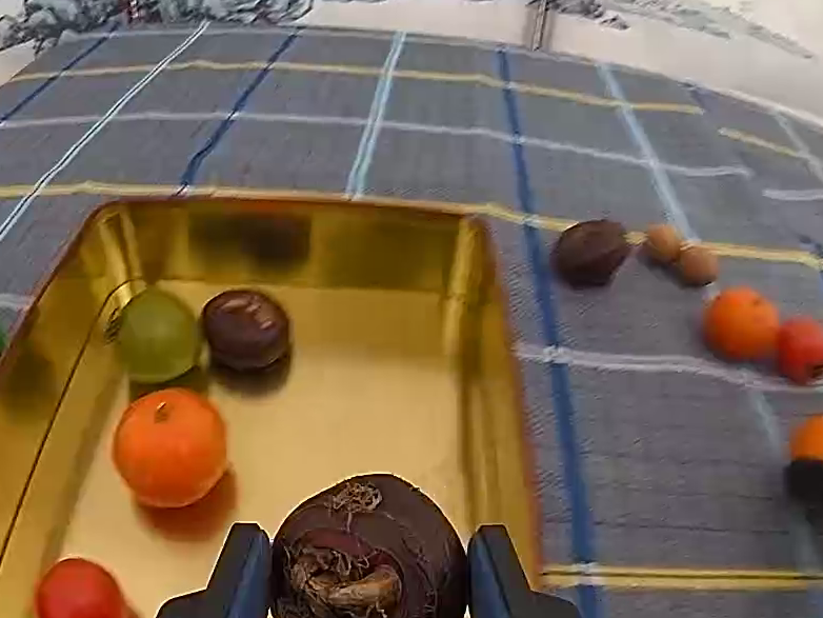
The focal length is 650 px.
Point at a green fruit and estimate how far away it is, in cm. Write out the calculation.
Location: (157, 329)
Endpoints: (115, 350), (198, 322)
Size in pixels = √((198 − 115)² + (350 − 322)²) = 88 px
Real size ≈ 3.5 cm
Depth = focal length × real size ÷ size in pixels = 650 × 3.5 ÷ 88 = 25.9 cm
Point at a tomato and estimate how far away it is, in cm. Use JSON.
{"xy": [81, 607], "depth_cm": 16.6}
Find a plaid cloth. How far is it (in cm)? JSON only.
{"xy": [271, 116], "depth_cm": 44.4}
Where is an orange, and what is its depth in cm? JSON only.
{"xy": [171, 447], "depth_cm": 20.5}
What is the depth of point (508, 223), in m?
0.358
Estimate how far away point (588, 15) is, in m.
0.670
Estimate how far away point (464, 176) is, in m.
0.392
